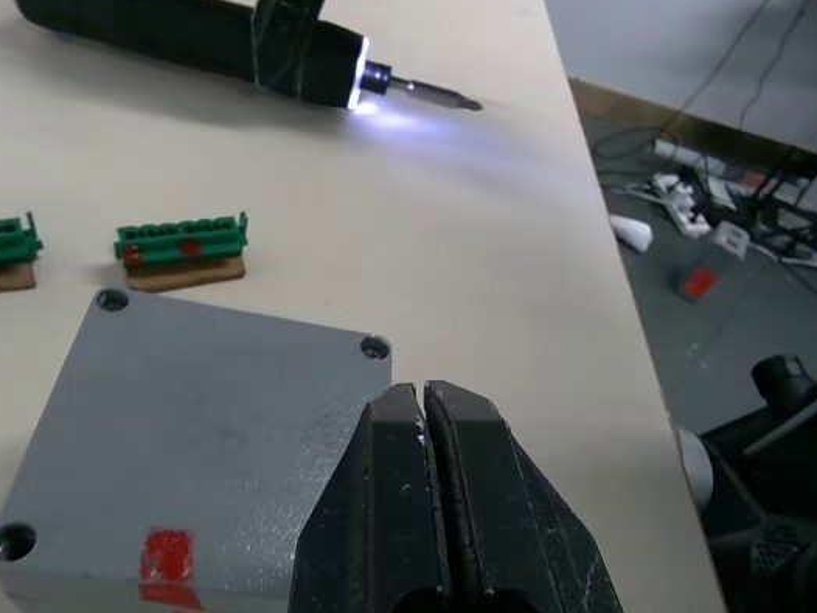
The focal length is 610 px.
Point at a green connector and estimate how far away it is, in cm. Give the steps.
Position in the image: (212, 238)
Edge pixels: (114, 248), (246, 233)
Size in the image = sqrt((246 - 114)**2 + (248 - 233)**2) = 133 px
Physical size ~ 4.9 cm
Depth = focal length * physical size / size in the image = 610 * 4.9 / 133 = 22.5 cm
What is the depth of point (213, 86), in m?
0.33
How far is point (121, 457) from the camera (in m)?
0.13
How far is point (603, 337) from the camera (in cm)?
27.8
